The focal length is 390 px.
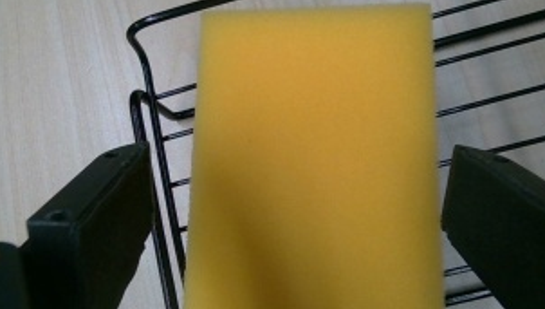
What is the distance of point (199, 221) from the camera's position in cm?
11.0

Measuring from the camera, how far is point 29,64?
200 mm

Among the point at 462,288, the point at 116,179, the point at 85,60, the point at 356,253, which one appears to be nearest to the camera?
the point at 116,179

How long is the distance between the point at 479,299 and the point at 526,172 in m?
0.104

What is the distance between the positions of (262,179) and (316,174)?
1.5 centimetres

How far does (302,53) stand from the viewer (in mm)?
117

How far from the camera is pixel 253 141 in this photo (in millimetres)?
113

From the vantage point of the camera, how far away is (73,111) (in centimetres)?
19.4

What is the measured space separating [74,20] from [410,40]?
0.173 meters

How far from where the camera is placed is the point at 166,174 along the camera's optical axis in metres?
0.150

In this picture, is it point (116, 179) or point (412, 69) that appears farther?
point (412, 69)

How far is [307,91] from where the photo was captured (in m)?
0.115

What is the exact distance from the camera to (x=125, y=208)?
0.254 feet

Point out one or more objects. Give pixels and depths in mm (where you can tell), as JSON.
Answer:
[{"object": "wire rack", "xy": [148, 112]}, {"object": "sponge", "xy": [314, 181], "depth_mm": 110}]

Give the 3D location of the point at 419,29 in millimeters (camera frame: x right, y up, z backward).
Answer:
(43, 37, -115)

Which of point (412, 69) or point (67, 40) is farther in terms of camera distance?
point (67, 40)

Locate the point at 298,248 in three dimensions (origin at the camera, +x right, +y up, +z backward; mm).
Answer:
(7, -25, -107)

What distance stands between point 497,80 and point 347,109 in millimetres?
99
